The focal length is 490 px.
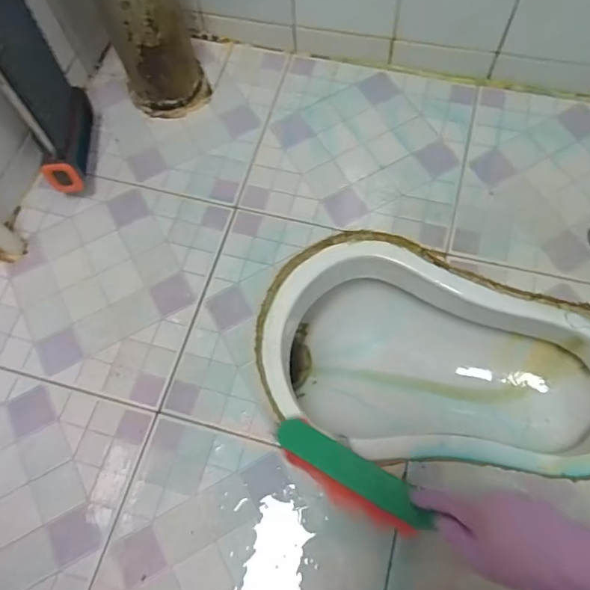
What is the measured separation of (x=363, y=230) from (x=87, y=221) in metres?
0.387

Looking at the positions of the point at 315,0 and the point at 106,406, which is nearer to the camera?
the point at 106,406

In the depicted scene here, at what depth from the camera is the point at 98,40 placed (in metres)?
0.802

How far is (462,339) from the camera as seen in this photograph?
72.1 centimetres

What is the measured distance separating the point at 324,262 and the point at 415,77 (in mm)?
337

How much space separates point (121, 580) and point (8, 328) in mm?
341

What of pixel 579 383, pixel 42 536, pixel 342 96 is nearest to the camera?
pixel 42 536

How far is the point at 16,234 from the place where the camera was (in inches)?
26.42

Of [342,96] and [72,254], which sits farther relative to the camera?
[342,96]

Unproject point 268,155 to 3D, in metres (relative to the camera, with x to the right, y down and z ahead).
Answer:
(-0.038, -0.203, 0.716)

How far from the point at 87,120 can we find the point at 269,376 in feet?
1.477

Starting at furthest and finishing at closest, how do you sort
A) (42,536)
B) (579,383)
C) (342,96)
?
(342,96) → (579,383) → (42,536)

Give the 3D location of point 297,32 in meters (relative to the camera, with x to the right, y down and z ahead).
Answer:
(0.005, -0.402, 0.758)

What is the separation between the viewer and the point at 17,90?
54.7 centimetres

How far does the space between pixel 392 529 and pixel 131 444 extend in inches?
12.18

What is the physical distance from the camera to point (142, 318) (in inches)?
24.69

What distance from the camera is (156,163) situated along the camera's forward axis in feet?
2.357

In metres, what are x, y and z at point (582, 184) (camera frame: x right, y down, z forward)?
(0.394, -0.151, 0.669)

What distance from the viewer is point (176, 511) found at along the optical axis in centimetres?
53.2

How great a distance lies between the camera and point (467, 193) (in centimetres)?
67.8

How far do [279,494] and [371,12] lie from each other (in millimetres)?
656

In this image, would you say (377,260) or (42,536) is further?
(377,260)

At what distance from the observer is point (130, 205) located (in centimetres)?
69.6
